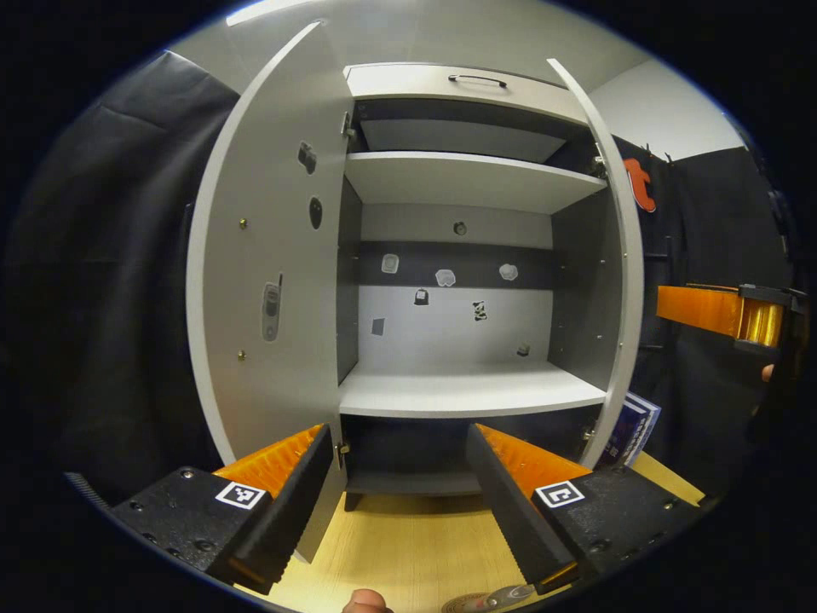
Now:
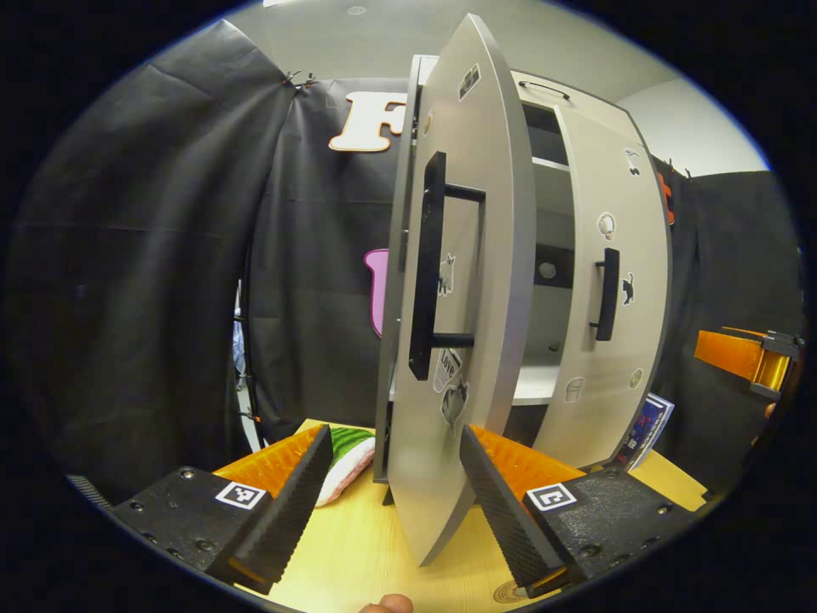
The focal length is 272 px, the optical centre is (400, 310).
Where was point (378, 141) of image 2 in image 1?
hidden
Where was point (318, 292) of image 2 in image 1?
hidden
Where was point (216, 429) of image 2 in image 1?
[195, 437]
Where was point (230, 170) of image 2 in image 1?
[192, 200]
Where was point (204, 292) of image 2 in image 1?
[174, 311]
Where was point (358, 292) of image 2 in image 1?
hidden
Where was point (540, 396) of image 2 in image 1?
[470, 413]
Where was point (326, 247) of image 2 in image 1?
hidden
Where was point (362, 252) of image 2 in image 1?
hidden
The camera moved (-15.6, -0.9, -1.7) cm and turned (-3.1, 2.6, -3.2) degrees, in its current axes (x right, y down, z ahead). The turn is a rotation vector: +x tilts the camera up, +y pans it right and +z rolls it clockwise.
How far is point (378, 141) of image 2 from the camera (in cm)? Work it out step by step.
Match in image 1: hidden, so can't triangulate
Depth ≈ 66.1 cm
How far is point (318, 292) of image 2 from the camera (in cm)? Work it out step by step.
Match in image 1: hidden, so can't triangulate
Depth ≈ 76.4 cm
